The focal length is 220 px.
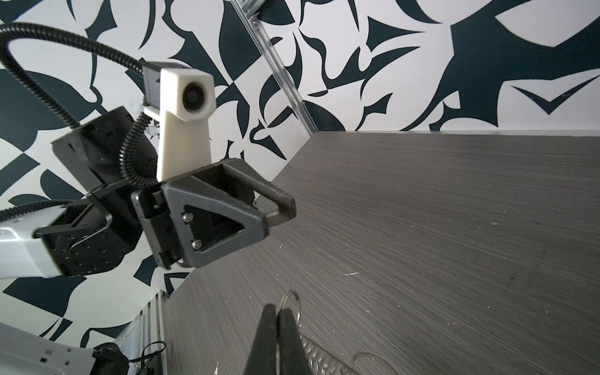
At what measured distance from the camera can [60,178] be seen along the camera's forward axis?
18.96 inches

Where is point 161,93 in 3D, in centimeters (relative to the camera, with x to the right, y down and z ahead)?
(-9.7, -6.1, 15.1)

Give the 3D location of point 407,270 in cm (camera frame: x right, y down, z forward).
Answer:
(15.6, 11.3, 33.6)

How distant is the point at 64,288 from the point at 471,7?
0.993 m

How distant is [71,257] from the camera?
0.711ft

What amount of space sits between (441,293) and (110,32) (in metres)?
0.798

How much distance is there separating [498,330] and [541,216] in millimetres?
150

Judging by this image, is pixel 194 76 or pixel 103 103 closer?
pixel 194 76

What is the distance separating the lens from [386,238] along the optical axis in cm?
38.9

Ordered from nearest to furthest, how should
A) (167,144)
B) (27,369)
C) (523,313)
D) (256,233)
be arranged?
(256,233) < (167,144) < (523,313) < (27,369)

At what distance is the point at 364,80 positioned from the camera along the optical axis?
1.853ft

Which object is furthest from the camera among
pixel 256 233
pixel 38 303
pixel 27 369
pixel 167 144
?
pixel 38 303

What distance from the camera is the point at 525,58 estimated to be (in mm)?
356

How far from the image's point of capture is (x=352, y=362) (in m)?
0.295

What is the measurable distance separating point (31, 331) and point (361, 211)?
2.716 ft

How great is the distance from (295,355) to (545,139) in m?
0.487

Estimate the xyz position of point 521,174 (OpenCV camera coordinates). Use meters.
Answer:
(0.320, -0.017, 0.347)

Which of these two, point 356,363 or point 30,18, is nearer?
point 356,363

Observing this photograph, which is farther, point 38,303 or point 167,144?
point 38,303

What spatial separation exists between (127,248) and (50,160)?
0.468m

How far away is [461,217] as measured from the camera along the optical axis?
34.9 cm

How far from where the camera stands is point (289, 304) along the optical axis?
0.401 meters

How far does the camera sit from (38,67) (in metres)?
0.437
